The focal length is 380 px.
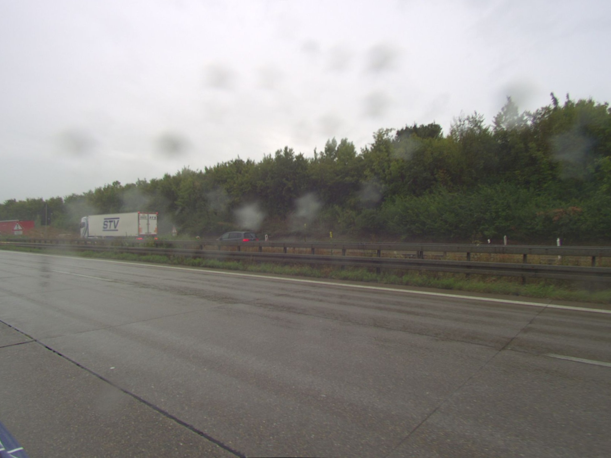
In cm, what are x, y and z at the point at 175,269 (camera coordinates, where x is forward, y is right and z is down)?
(1585, -551, 166)

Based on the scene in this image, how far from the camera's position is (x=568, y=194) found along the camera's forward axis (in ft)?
106

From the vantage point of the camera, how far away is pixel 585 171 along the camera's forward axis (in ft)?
102

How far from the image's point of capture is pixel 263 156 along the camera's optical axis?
188ft

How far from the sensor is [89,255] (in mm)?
23928

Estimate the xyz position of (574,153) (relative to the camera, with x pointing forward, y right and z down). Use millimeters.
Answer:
(32092, 21740, -5976)

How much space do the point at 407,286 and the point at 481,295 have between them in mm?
1898

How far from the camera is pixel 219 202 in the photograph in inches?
2336

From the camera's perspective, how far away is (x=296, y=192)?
1944 inches

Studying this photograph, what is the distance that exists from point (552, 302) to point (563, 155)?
30037mm

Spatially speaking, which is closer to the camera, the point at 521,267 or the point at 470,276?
the point at 521,267

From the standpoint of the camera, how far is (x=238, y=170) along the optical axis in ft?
201

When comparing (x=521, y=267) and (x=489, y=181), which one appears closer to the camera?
(x=521, y=267)

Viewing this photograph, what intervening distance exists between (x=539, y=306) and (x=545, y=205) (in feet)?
85.7

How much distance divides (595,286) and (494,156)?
29179 mm

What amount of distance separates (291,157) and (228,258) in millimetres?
34821

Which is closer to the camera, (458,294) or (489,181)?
(458,294)

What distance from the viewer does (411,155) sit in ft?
129

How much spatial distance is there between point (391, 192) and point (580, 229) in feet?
55.8

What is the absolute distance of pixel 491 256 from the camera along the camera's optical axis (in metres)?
11.0

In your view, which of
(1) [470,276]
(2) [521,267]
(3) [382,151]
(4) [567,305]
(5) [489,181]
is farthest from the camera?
(3) [382,151]

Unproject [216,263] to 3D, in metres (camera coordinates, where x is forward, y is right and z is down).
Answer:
(15.94, -3.78, 1.43)

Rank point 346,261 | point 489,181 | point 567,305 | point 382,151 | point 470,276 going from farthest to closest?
point 382,151 → point 489,181 → point 346,261 → point 470,276 → point 567,305
